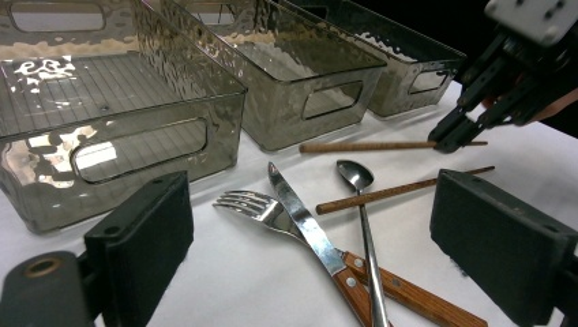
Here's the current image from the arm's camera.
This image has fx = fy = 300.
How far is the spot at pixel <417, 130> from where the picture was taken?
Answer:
38.4 centimetres.
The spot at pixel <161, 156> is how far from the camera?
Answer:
25.4 centimetres.
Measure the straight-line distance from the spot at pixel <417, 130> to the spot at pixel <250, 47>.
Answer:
29.3 centimetres.
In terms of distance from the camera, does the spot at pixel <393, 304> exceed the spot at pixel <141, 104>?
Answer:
No.
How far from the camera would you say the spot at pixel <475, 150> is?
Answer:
37.3 centimetres.
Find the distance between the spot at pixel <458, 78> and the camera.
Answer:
62.6 centimetres.
